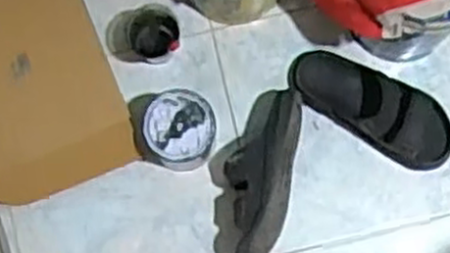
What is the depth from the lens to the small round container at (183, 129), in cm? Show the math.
Opposite edges: (179, 88), (179, 171)
Real span across the line of sight ~ 13.2 cm
Span in pixels = 171 - 88 = 83 px
Focal length ~ 780 px
Depth = focal length * real span / span in pixels = 780 * 13.2 / 83 = 124.0 cm
